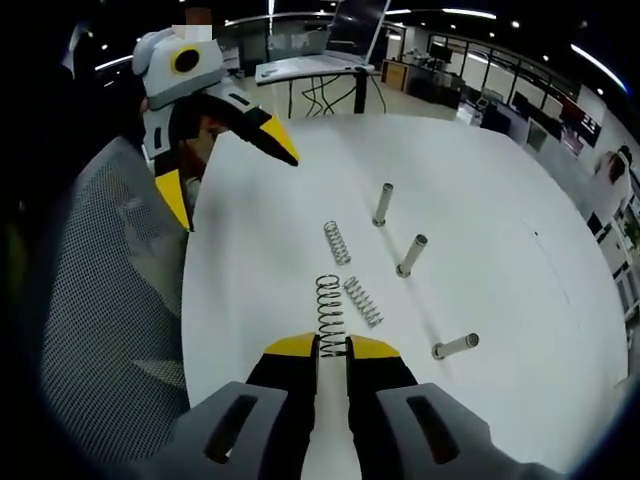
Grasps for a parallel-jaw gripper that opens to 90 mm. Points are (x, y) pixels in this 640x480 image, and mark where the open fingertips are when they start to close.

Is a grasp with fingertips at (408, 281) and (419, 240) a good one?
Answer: Yes

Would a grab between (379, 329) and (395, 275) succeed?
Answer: No

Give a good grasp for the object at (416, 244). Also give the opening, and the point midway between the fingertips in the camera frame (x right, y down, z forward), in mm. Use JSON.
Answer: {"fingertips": [[397, 252], [423, 262]], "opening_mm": 29, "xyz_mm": [82, 13, 199]}

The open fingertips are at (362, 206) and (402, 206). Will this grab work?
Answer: Yes

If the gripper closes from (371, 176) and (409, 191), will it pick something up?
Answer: No

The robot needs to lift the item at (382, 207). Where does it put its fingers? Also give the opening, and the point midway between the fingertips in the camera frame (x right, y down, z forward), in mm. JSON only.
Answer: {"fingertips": [[376, 190], [390, 224]], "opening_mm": 57, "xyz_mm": [64, -44, 240]}

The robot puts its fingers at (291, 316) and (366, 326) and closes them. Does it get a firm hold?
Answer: Yes

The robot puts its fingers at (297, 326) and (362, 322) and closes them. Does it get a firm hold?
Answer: Yes

